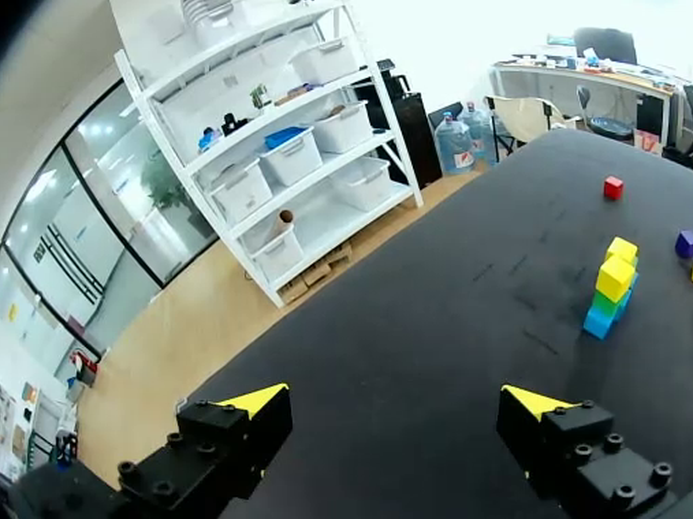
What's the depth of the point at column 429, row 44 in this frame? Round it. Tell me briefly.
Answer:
The point at column 429, row 44 lies at roughly 179 centimetres from the camera.
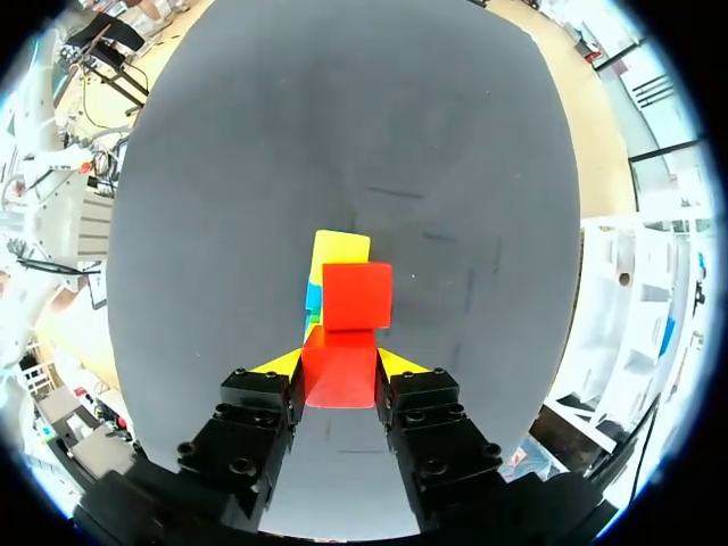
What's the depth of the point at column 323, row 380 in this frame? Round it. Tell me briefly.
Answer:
The point at column 323, row 380 lies at roughly 9 centimetres from the camera.
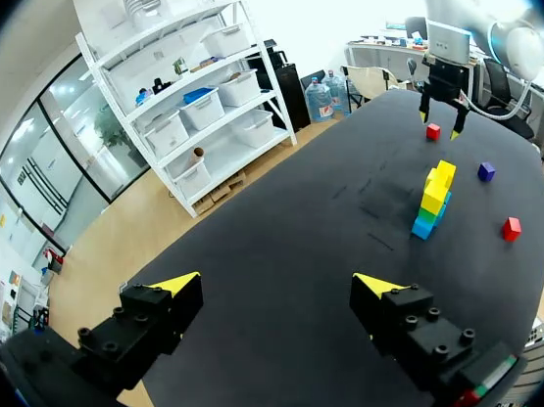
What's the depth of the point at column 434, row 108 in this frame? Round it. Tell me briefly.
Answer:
The point at column 434, row 108 lies at roughly 49 centimetres from the camera.
